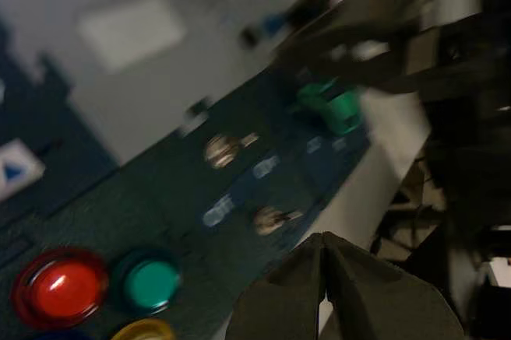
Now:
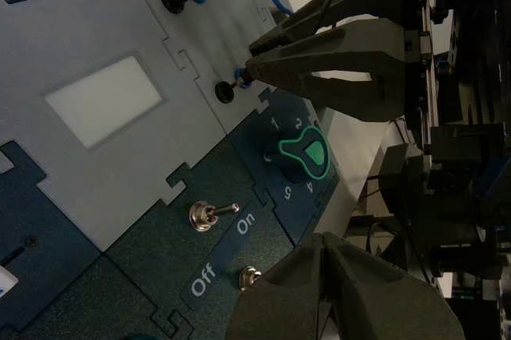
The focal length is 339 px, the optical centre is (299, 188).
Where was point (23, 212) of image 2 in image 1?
[53, 116]
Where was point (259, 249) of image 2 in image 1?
[278, 193]
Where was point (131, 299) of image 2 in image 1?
[146, 212]
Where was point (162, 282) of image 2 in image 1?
[177, 203]
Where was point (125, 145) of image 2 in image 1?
[149, 74]
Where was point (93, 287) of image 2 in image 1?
[112, 194]
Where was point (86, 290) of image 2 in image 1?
[106, 195]
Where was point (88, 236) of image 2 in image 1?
[109, 148]
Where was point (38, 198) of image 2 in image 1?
[67, 107]
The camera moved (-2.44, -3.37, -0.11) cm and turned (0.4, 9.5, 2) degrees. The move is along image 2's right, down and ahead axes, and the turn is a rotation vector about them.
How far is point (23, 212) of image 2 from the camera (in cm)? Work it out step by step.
Match in image 1: (53, 116)
Lens distortion: small
With the camera's turn undone = (53, 116) rotated by (-0.4, -9.5, -2) degrees = (-48, 119)
Parallax in y = 119 - 212 = -93 px
Pixels from centre = 119 - 188 = -69 px
Depth = (focal length * move down - pixels from centre * move ahead) / parallax = (339 * (-3.37) - (-69) * (-0.11)) / (-93) = (-1142.43 - 7.59) / (-93) = -1150.02 / (-93) = 12.4 cm
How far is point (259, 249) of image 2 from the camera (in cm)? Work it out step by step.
Match in image 1: (278, 193)
Lens distortion: small
With the camera's turn undone = (278, 193) rotated by (-0.4, -9.5, -2) degrees = (221, 197)
Parallax in y = 197 - 249 = -52 px
Pixels from centre = 197 - 188 = 9 px
Depth = (focal length * move down - pixels from centre * move ahead) / parallax = (339 * (-3.37) - 9 * (-0.11)) / (-52) = (-1142.43 - (-0.99)) / (-52) = -1141.44 / (-52) = 22.0 cm
